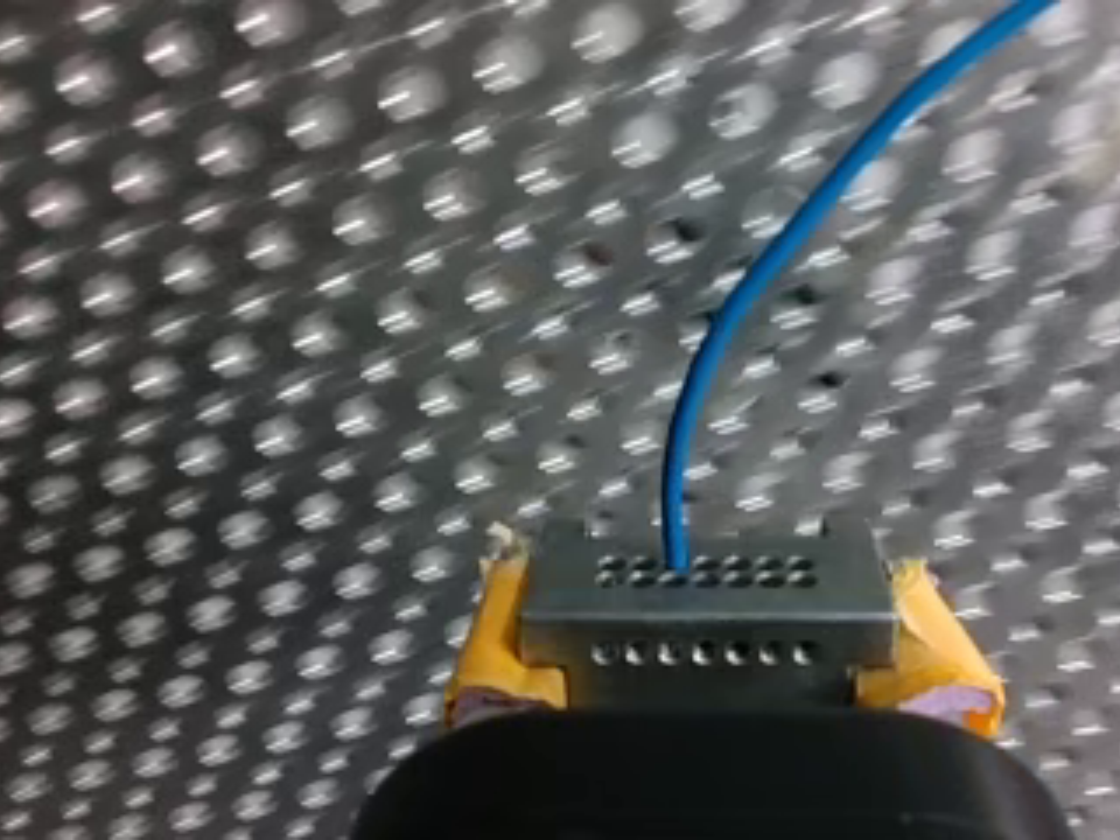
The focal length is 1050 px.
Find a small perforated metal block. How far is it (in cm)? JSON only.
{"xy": [747, 631], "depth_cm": 11.4}
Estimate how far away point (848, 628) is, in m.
0.114
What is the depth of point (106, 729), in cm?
27.9
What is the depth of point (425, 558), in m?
0.248
